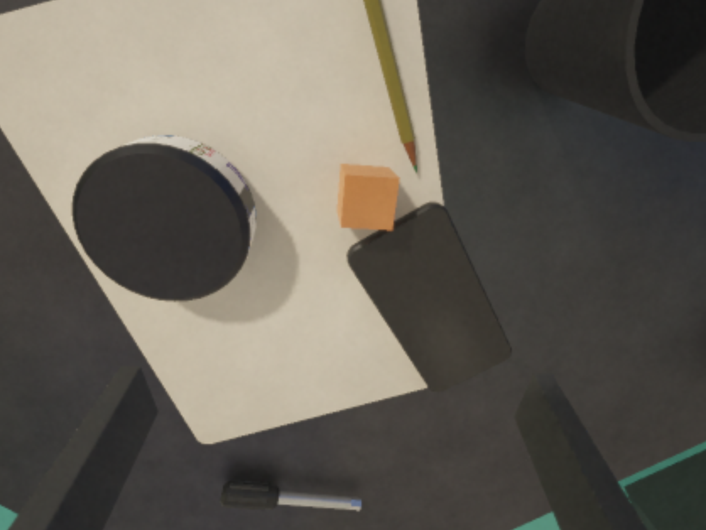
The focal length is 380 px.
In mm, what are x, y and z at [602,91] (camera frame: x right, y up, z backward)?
(98, 68, -152)

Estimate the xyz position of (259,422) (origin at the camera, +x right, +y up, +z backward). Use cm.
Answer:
(-7.4, -12.4, -30.1)

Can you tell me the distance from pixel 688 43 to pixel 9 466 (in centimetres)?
50.4

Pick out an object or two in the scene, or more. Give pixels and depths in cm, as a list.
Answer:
- phone [431,297]: 25.8 cm
- screwdriver [274,495]: 32.1 cm
- pencil [384,49]: 19.1 cm
- can [164,218]: 18.8 cm
- block [367,196]: 20.2 cm

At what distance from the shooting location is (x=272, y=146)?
0.21 m

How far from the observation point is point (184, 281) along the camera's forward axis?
0.20 m

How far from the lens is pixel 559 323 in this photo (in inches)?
11.48

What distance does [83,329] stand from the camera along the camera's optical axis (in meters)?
0.25

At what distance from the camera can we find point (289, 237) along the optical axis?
237mm

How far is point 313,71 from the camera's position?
19.9 centimetres

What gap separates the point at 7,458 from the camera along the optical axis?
289 mm

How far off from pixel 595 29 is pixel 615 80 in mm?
21

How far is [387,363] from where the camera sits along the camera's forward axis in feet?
0.95
